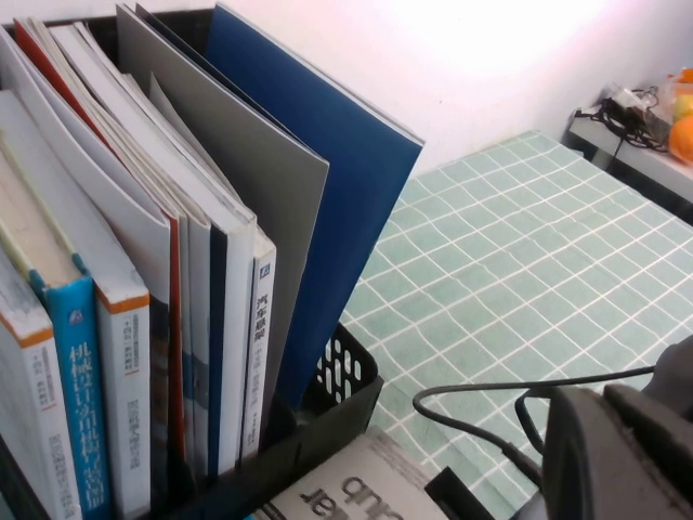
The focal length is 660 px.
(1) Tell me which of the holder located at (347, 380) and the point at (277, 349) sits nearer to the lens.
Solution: point at (277, 349)
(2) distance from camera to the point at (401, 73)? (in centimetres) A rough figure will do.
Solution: 77
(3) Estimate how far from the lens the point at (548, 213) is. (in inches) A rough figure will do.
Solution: 37
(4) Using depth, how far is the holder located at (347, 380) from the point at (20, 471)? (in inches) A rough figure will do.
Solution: 10
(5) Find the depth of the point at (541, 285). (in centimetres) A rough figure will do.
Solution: 80
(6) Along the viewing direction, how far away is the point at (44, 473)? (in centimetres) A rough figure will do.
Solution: 33
